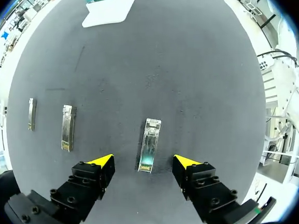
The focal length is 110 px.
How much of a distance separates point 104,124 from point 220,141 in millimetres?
139

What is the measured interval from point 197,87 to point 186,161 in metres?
0.082

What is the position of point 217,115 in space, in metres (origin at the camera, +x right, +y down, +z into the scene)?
(0.083, 0.004, 0.114)

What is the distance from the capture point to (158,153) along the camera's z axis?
4.31 inches

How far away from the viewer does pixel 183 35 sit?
0.124m

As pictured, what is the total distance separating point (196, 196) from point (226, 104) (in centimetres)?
11.4

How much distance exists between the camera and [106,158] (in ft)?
0.292

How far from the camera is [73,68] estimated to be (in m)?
0.116

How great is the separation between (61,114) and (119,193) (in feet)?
0.419

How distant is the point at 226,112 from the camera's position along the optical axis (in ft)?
0.377

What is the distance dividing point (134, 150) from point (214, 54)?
0.556 ft

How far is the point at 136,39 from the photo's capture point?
0.398 feet

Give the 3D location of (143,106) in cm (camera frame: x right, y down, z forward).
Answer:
(-0.6, -0.6, 11.4)

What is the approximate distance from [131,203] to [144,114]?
0.388 feet

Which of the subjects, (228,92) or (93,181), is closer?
(93,181)

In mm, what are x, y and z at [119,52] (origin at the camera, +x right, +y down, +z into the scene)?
(-36, -75, 119)

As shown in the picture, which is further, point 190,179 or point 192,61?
point 192,61

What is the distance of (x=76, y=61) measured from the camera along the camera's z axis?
117mm

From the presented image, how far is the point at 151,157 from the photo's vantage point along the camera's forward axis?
0.355ft

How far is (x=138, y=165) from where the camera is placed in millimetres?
108
